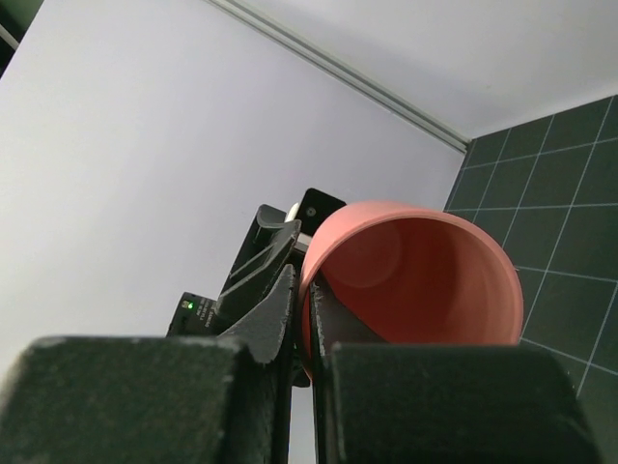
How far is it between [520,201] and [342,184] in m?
0.370

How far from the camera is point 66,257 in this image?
727mm

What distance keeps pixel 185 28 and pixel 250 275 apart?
758 mm

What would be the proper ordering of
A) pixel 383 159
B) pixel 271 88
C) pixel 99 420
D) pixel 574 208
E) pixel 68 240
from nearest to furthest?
1. pixel 99 420
2. pixel 574 208
3. pixel 68 240
4. pixel 271 88
5. pixel 383 159

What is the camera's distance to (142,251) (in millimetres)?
764

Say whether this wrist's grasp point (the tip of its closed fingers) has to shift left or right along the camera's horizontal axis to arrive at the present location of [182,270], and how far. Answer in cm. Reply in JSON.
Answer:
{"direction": "left", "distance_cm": 26.2}

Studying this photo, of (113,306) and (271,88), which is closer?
(113,306)

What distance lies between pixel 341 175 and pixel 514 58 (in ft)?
1.316

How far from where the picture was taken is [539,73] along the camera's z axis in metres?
0.630

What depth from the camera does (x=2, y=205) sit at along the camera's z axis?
2.282 feet

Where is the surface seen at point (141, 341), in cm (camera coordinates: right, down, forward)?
(-1.6, 1.0, 3.5)

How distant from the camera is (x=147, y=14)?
757mm

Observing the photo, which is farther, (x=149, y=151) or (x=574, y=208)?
(x=149, y=151)

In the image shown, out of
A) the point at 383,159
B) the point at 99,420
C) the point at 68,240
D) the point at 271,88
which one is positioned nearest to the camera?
the point at 99,420

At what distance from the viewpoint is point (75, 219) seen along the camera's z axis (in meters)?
0.730

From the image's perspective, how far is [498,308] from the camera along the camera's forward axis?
131mm

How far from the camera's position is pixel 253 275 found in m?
0.201

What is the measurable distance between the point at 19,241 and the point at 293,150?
1.852 ft

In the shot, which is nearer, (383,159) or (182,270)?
(182,270)

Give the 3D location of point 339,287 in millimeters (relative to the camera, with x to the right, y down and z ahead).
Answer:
(15, 28, 190)

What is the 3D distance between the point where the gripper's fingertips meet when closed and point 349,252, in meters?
0.045

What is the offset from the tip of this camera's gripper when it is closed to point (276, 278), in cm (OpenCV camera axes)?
(-1.5, 0.7, 5.0)

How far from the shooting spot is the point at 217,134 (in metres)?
0.801

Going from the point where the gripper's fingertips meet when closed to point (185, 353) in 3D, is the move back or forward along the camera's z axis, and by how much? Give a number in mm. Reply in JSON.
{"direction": "back", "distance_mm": 114}

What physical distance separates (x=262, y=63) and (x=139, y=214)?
1.358ft

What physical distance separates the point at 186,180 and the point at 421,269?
69.3 cm

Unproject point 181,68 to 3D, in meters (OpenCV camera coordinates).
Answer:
(-0.268, -0.338, 0.777)
